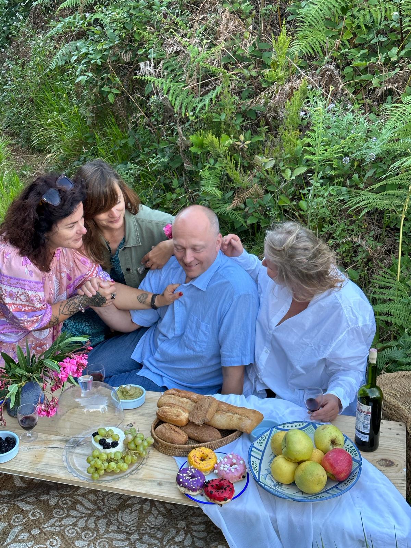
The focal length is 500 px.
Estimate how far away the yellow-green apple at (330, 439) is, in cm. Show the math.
Endpoints: (313, 439), (344, 439)
True size ≈ 14.0 cm
Size in the image = 344 - 313 = 31 px
Distance = focal length · true size / size in the image = 500 · 14.0 / 31 = 225.8 cm
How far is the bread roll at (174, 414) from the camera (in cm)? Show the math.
Endpoints: (157, 410), (188, 420)
True size ≈ 17.2 cm
Size in the image = √((188 - 157)² + (420 - 410)²) = 33 px
Distance = focal length · true size / size in the image = 500 · 17.2 / 33 = 260.6 cm
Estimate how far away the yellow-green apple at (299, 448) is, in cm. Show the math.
Endpoints: (297, 429), (297, 462)
True size ≈ 14.5 cm
Size in the image = 462 - 429 = 33 px
Distance = focal length · true size / size in the image = 500 · 14.5 / 33 = 219.7 cm
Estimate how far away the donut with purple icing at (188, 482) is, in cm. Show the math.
Endpoints: (175, 480), (205, 480)
True size ≈ 13.3 cm
Size in the image = 205 - 175 = 30 px
Distance = focal length · true size / size in the image = 500 · 13.3 / 30 = 221.7 cm
